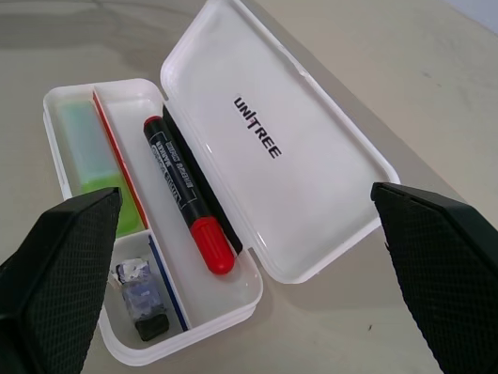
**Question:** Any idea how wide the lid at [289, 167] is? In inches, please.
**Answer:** 3.6 inches.

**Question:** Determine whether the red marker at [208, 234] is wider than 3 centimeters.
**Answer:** No.

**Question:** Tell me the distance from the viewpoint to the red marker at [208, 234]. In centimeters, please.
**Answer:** 21.8 centimeters.

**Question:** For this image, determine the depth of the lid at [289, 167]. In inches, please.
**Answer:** 8.7 inches.

